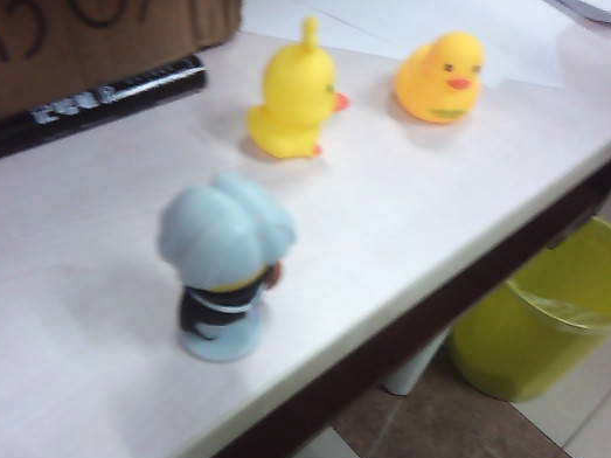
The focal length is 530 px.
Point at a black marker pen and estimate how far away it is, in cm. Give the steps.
Position in the image: (88, 109)
Endpoints: (65, 97), (77, 131)
Span in pixels = sqrt((77 - 65)^2 + (131 - 97)^2) = 36 px
Actual span: about 1.7 cm
Distance = focal length * actual span / span in pixels = 530 * 1.7 / 36 = 25.0 cm
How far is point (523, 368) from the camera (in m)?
0.744
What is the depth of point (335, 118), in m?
0.289
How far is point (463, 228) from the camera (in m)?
0.239
